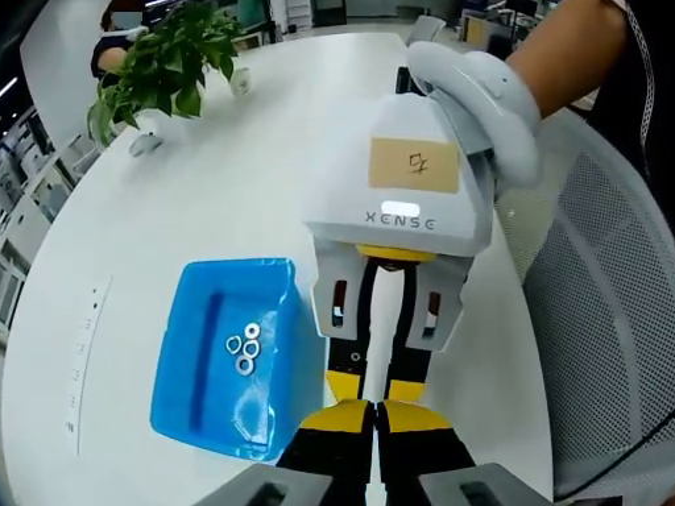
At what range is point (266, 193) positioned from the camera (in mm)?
384

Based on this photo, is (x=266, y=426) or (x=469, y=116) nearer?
(x=469, y=116)

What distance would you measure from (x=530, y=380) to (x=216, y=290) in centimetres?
33.2

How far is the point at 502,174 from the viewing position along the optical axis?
7.6cm

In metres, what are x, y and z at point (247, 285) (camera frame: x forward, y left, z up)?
(0.271, 0.092, -0.031)

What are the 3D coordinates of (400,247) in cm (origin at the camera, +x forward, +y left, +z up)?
(8.1, -1.8, 0.2)

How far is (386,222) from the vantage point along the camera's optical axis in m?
0.07

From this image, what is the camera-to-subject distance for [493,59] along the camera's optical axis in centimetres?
6.0

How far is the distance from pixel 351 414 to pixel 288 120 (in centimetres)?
55.6

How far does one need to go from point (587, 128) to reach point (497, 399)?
1.032 ft

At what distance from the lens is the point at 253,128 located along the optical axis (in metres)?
0.53

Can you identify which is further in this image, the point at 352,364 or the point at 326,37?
the point at 326,37

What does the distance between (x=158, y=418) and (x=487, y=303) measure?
32.8cm

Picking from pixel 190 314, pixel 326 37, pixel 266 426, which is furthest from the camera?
pixel 326 37

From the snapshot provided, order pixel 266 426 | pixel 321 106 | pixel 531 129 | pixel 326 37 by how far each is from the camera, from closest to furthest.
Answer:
pixel 531 129, pixel 266 426, pixel 321 106, pixel 326 37

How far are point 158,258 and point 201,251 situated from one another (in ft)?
0.26

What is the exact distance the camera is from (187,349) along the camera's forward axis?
0.23 meters

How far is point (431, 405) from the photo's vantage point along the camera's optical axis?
0.20 m

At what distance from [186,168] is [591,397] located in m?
0.70

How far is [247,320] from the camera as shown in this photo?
0.874 feet

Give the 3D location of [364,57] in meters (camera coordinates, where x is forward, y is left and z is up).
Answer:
(0.818, -0.070, 0.706)

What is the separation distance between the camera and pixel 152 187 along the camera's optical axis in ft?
1.52

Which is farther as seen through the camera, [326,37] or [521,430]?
[326,37]
